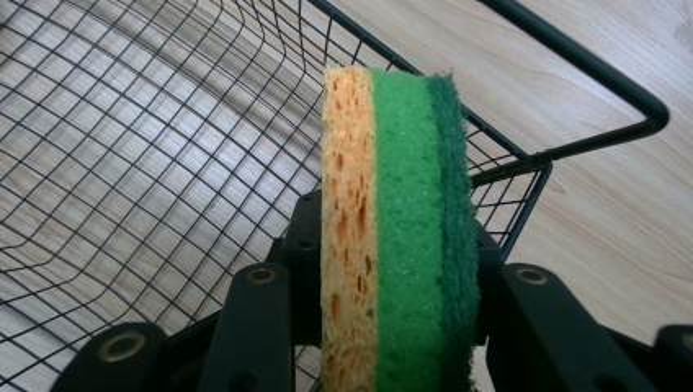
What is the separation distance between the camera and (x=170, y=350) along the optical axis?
0.206 ft

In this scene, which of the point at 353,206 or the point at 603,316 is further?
the point at 603,316

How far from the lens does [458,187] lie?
69 millimetres

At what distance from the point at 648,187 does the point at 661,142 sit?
3.2cm

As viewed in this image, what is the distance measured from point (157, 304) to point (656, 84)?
32.0 cm

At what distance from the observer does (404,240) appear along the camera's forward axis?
0.219ft

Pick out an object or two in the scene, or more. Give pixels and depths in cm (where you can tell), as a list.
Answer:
- sponge (393, 147)
- basket (164, 147): 17.2 cm

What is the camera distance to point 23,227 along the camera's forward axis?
0.156m

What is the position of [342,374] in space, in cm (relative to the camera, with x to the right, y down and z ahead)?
(-0.1, 3.3, 6.5)

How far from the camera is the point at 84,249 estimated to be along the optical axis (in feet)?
0.521

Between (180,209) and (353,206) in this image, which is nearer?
(353,206)

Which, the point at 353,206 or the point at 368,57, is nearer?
the point at 353,206

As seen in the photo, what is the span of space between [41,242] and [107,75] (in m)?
0.083

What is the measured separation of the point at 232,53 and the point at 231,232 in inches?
3.69

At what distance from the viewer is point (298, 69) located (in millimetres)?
190

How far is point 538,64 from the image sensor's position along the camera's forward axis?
21.7 centimetres

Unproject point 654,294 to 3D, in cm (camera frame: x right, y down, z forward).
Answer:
(17.8, 5.7, 20.3)

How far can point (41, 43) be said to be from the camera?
171mm
